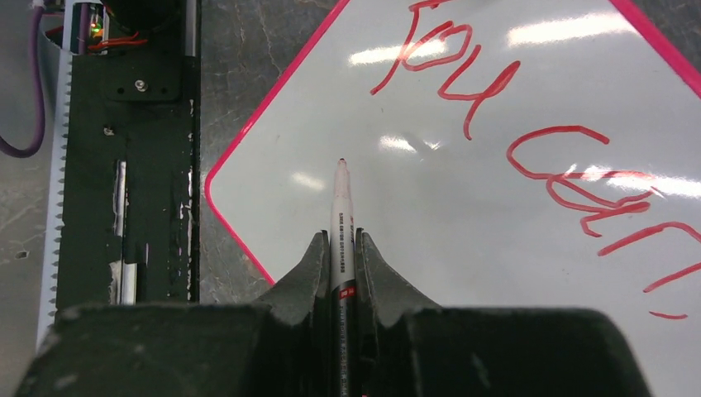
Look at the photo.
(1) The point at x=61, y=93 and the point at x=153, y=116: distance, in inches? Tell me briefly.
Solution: The point at x=61, y=93 and the point at x=153, y=116 sit about 3.5 in from each other.
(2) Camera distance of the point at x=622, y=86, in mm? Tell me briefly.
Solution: The range from the camera to the point at x=622, y=86 is 178 mm.
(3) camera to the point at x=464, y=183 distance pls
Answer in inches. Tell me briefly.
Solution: The point at x=464, y=183 sits 8.7 in from the camera.
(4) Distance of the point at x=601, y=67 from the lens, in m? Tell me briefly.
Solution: The point at x=601, y=67 appears at a camera distance of 0.179 m.
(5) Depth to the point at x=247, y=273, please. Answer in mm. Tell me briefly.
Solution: The distance between the lens and the point at x=247, y=273 is 337 mm.
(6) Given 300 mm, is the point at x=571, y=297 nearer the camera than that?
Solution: yes
